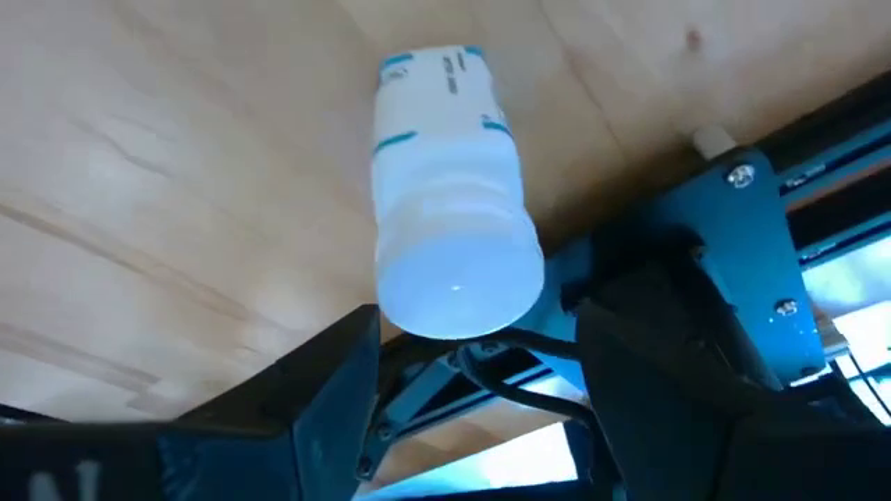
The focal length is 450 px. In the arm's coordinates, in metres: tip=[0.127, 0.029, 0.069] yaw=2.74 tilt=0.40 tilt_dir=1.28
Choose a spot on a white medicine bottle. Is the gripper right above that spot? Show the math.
White medicine bottle: at (448, 195)
Going straight down, the gripper lands at: (486, 322)
Error right in the picture ~ -0.009 m
Error up in the picture ~ 0.028 m
Picture right, in the arm's axes = (cos(yaw), sin(yaw)) = (cos(2.74), sin(2.74)) = (-0.920, 0.391)
Picture up, in the arm's axes = (-sin(yaw), cos(yaw)) = (-0.391, -0.920)
Move = error right * picture right + error up * picture up = -0.009 * (-0.920, 0.391) + 0.028 * (-0.391, -0.920) = (-0.003, -0.029) m
New position = tip + move = (0.127, 0.029) + (-0.003, -0.029) = (0.124, 0.000) m
Distance to move = sqrt((-0.003)**2 + (-0.029)**2) = 0.029 m
Lined up (within 0.02 m)? 0.029 >= 0.02, so no
